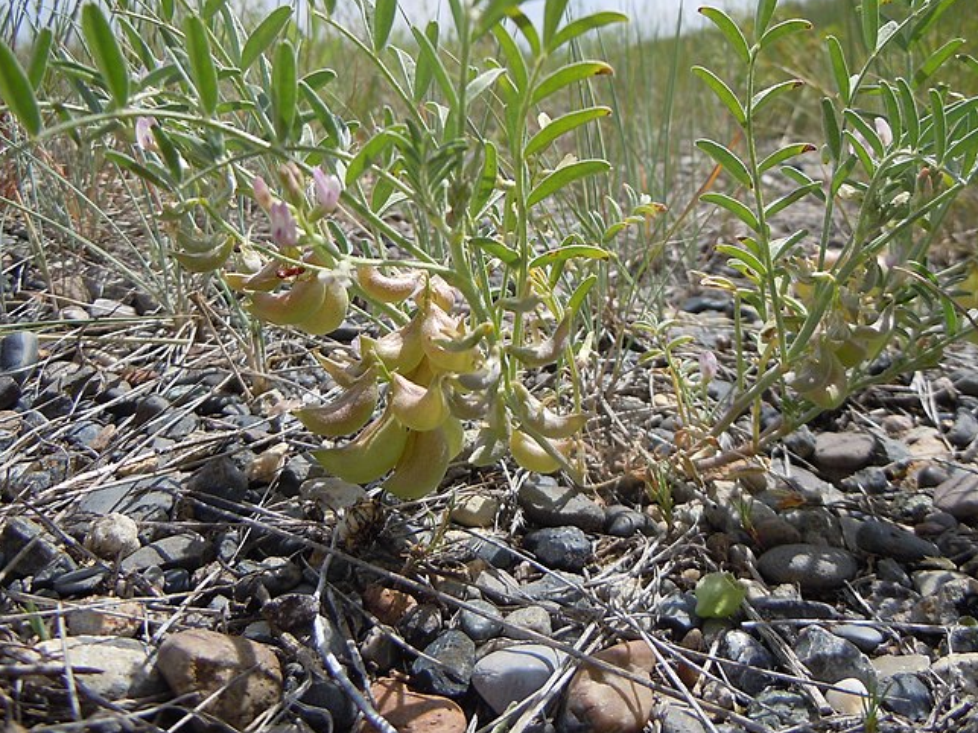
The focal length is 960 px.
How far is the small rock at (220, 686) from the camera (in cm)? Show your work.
Edges: (159, 674), (283, 674)
Physical span: about 2.0 cm
Span in pixels = 283 - 159 = 124 px
Distance = focal length * physical span / span in pixels = 960 * 2.0 / 124 = 15.5 cm
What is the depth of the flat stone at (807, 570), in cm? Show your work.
Edges: (757, 563), (857, 572)
Physical span: about 2.2 cm
Span in pixels = sqrt((857 - 757)^2 + (572 - 563)^2) = 100 px
Distance = focal length * physical span / span in pixels = 960 * 2.2 / 100 = 21.1 cm
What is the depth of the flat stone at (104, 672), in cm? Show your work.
Edges: (34, 648), (152, 654)
Physical span: about 2.0 cm
Span in pixels = sqrt((152 - 34)^2 + (654 - 648)^2) = 118 px
Distance = focal length * physical span / span in pixels = 960 * 2.0 / 118 = 16.3 cm
